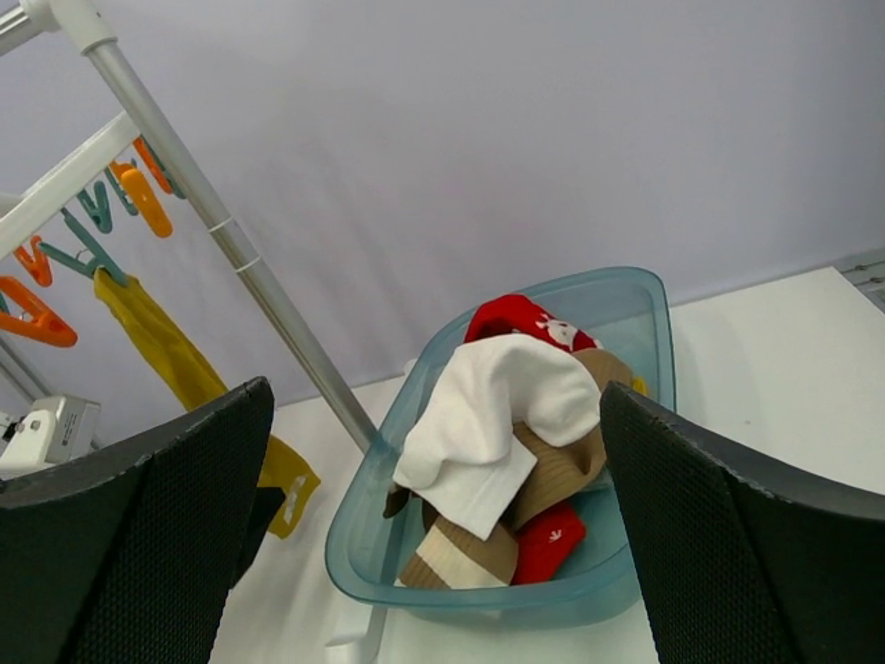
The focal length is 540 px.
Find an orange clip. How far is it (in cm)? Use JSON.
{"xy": [47, 328], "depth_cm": 34.7}
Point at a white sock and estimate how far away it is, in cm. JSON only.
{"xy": [465, 464], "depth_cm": 36.1}
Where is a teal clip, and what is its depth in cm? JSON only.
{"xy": [103, 262], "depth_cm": 37.6}
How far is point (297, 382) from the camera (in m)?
0.758
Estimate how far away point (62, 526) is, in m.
0.069
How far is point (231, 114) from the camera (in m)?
0.578
